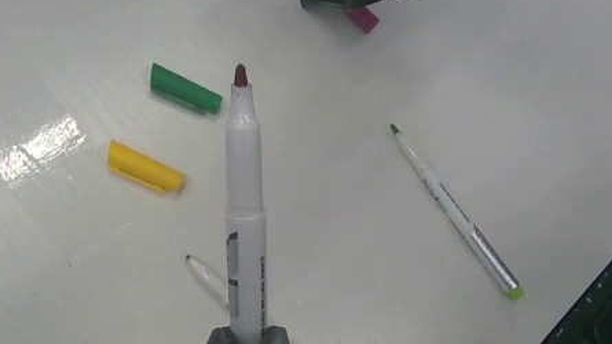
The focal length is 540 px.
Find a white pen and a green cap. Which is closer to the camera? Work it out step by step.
White pen: at (472, 234), depth ≈ 33.5 cm
Green cap: at (169, 86), depth ≈ 29.0 cm
Depths: 29.0 < 33.5
Answer: green cap
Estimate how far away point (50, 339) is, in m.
0.259
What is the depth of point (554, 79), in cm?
38.6
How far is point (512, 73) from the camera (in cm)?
37.4
